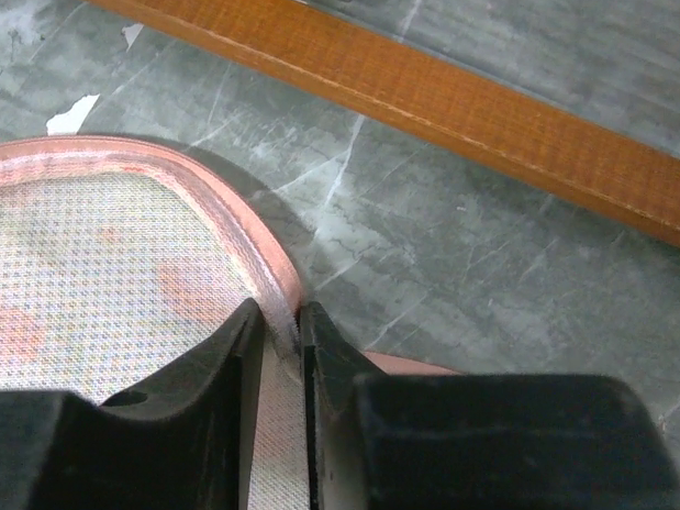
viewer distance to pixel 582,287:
15.6 centimetres
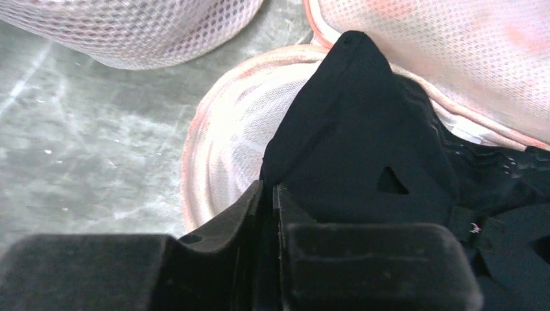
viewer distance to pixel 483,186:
17.4 centimetres
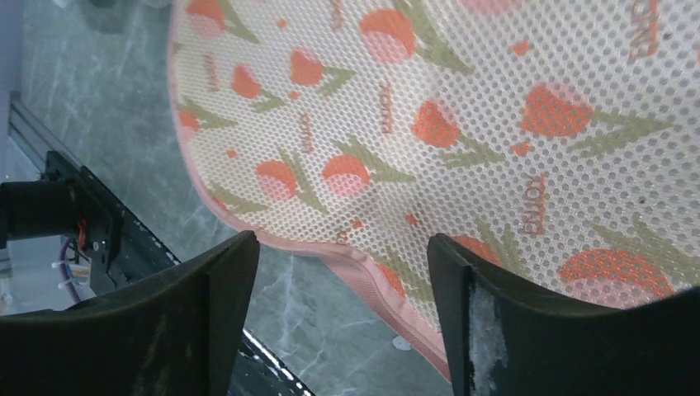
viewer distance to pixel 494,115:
13.6 centimetres
